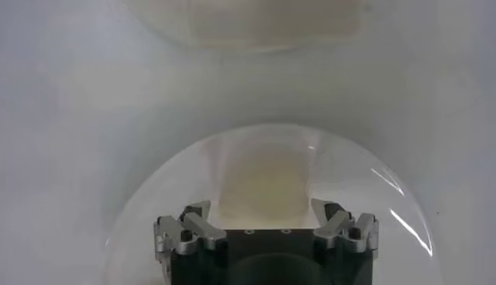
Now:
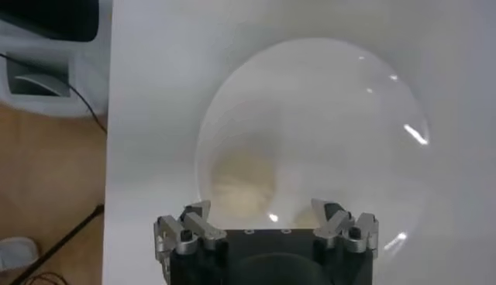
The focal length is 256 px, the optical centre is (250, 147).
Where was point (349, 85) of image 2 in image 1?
[314, 175]
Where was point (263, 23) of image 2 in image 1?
[188, 100]
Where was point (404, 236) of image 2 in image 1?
out of view
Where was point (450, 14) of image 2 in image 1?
[456, 55]
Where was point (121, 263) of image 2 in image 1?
out of view
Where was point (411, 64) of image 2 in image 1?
[403, 132]
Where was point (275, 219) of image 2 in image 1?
out of view
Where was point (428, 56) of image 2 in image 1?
[429, 118]
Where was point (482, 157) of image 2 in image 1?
out of view
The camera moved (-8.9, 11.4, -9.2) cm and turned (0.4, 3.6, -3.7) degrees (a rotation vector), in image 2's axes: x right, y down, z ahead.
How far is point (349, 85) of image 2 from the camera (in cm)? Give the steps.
Same point in image 1: (314, 175)
Lens distortion: small
Without the rotation = (314, 175) rotated by (-0.4, -3.6, 3.7) degrees = (295, 180)
Disparity in y = 180 - 85 = 95 px
Pixels from centre = 180 - 147 = 33 px
Depth = (focal length * move down - pixels from centre * move ahead) / disparity = (256 * 11.4 - 33 * (-9.2)) / 95 = (2918.4 - (-303.6)) / 95 = 3222 / 95 = 33.9 cm
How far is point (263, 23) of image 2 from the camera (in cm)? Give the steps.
Same point in image 1: (188, 100)
Lens distortion: small
Without the rotation = (188, 100) rotated by (-0.4, -3.6, 3.7) degrees = (174, 97)
Disparity in x = 174 - 263 = -89 px
Pixels from centre = 174 - 250 = -76 px
Depth = (focal length * move right - pixels from centre * move ahead) / disparity = (256 * (-8.9) - (-76) * (-9.2)) / (-89) = (-2278.4 - 699.2) / (-89) = -2977.6 / (-89) = 33.5 cm
